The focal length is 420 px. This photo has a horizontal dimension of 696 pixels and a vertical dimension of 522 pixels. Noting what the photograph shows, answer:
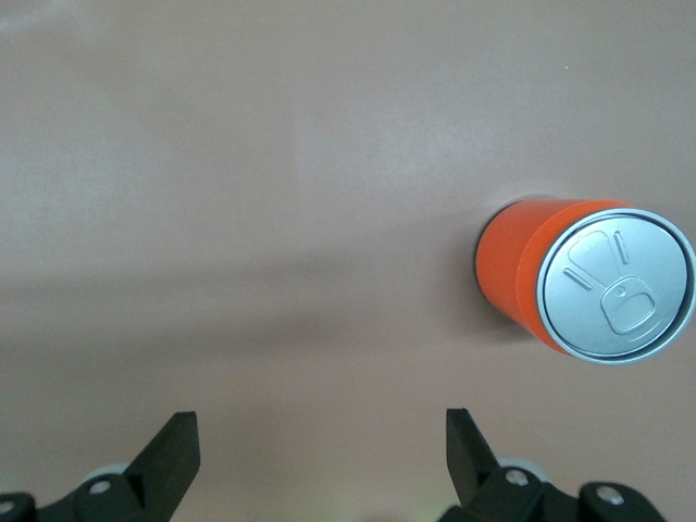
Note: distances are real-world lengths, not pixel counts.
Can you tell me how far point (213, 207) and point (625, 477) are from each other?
2.610 ft

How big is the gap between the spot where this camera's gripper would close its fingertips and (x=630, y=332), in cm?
41.2

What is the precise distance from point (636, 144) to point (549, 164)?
0.417ft

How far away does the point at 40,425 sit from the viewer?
69.8cm

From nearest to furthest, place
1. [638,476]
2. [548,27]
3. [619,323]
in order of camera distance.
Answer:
[619,323] → [548,27] → [638,476]

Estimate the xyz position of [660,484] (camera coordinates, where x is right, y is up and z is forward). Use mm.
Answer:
(511, -366, 688)

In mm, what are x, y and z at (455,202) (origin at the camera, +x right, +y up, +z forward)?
(155, 89, 624)

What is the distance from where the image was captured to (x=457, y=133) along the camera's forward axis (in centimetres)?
60.8

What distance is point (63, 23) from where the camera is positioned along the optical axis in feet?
1.951

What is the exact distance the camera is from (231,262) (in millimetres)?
646

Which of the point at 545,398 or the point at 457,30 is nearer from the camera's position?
the point at 457,30

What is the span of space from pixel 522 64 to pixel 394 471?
0.659 metres

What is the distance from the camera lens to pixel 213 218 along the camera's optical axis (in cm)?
63.5

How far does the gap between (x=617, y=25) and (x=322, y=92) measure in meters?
0.420

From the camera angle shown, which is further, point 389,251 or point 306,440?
point 306,440

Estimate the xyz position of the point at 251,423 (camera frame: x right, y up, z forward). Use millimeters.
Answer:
(-163, -264, 689)

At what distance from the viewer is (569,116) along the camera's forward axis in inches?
23.62

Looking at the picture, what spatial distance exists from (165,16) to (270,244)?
1.158 ft

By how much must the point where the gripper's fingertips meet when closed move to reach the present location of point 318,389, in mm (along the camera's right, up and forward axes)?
(-42, -145, 513)

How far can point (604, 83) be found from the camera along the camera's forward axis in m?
0.592

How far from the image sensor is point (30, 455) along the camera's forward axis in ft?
2.322

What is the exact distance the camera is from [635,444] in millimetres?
678

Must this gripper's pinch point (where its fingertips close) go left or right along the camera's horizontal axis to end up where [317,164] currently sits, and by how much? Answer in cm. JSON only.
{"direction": "left", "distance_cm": 3.9}

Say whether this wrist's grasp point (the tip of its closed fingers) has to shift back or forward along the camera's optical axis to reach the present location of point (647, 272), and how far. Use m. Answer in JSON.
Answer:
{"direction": "forward", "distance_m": 0.265}

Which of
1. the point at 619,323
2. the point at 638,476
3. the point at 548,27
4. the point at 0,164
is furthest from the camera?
the point at 638,476

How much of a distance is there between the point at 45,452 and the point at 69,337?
21.4 cm
